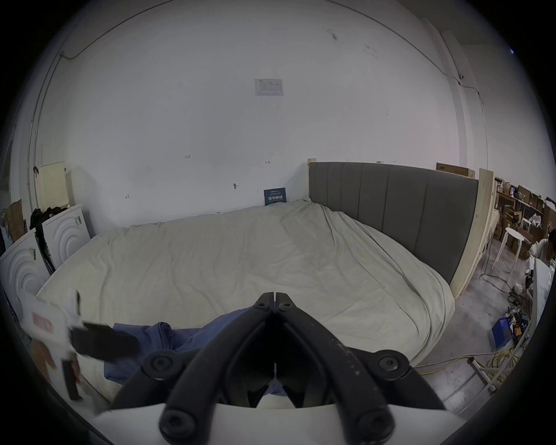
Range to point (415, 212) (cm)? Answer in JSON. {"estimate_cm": 38.7}
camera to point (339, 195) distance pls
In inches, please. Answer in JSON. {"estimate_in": 32.6}
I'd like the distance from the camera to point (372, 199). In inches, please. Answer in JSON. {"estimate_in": 22.9}
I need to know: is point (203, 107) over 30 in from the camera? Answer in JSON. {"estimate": true}
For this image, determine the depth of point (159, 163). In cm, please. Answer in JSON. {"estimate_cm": 100.4}
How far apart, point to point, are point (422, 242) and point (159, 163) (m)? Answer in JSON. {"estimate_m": 1.588}
